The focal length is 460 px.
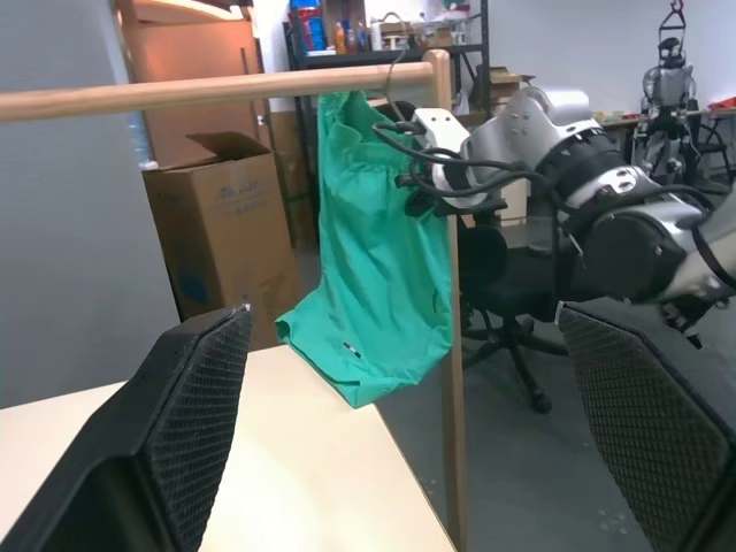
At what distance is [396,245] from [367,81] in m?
0.215

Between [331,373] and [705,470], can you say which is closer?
[705,470]

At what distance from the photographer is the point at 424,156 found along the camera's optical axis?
16.25 inches

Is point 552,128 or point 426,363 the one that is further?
point 426,363

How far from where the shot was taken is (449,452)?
2.581ft

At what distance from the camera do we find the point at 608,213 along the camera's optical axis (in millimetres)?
324

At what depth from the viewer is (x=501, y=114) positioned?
0.394 metres

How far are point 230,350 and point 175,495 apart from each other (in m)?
0.031

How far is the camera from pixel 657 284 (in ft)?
0.988

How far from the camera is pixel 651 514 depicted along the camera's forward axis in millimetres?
73

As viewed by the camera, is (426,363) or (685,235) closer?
(685,235)

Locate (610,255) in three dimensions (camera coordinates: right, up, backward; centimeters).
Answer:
(17.3, 1.6, -32.2)

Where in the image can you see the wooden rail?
[220, 93]

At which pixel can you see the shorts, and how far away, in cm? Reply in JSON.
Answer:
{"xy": [374, 254], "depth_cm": 51.8}

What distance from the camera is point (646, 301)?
0.312m

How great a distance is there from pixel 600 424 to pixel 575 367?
0.015m

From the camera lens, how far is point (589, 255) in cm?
33.4

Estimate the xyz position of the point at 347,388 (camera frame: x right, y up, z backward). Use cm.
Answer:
(-2.0, -10.8, -44.6)
